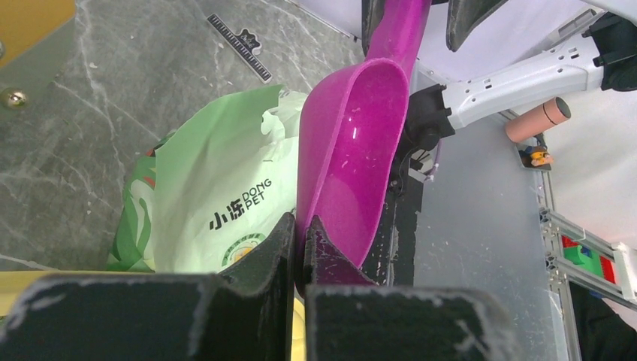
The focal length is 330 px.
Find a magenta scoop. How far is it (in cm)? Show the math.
Position in the image: (354, 108)
Edges: (301, 114), (398, 139)
Span in pixels = sqrt((398 - 301)^2 + (139 - 114)^2) = 100 px
Real span ≈ 5.5 cm
Distance from the camera = focal length * real span / span in pixels = 330 * 5.5 / 100 = 18.1 cm
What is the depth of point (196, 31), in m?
0.54
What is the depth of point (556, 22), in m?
0.65
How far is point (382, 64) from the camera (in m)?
0.16
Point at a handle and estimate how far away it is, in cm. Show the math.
Position in the image: (396, 37)
Edges: (378, 25), (421, 39)
Span in pixels = sqrt((421 - 378)^2 + (39 - 25)^2) = 45 px
Real span ≈ 2.7 cm
Distance from the camera = focal length * real span / span in pixels = 330 * 2.7 / 45 = 19.8 cm
